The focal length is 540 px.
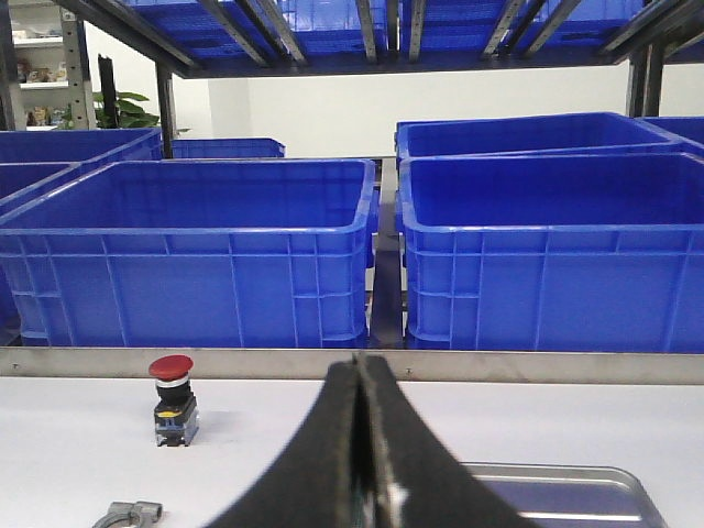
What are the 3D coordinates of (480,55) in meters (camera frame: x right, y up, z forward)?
(0.553, 0.823, 2.289)

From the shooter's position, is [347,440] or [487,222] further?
[487,222]

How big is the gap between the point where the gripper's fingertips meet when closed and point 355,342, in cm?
50.1

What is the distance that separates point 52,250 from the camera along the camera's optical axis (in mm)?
595

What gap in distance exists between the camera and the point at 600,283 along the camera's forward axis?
0.56m

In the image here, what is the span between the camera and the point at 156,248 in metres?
0.58

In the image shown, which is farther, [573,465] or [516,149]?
[516,149]

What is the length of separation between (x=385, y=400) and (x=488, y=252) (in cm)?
48.2

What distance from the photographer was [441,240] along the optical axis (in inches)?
21.77

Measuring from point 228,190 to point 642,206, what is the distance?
637mm

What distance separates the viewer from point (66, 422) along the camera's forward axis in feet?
1.78

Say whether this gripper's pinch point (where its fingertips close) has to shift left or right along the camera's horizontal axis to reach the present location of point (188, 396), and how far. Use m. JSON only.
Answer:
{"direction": "left", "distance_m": 0.150}

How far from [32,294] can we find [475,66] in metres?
2.08

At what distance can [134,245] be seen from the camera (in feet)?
1.92

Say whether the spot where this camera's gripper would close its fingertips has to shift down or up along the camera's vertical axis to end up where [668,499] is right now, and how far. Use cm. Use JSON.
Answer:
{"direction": "down", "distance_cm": 15.7}

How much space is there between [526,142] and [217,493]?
2.966 ft

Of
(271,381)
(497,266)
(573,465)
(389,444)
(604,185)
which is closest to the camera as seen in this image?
(389,444)

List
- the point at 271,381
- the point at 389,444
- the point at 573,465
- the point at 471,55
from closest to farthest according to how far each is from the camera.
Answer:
1. the point at 389,444
2. the point at 573,465
3. the point at 271,381
4. the point at 471,55

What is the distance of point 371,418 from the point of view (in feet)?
0.29

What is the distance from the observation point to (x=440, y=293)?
578mm

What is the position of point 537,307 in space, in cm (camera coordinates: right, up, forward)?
(20.0, -5.9, 57.5)

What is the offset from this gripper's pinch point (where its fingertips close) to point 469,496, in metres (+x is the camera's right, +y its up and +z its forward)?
(0.012, 0.002, -0.050)

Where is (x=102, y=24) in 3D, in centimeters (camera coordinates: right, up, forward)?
(-72.8, 67.2, 162.0)

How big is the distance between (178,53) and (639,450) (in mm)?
2081

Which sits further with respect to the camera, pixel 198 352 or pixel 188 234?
pixel 198 352

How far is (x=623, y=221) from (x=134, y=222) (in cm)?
77.0

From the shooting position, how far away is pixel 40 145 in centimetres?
118.6
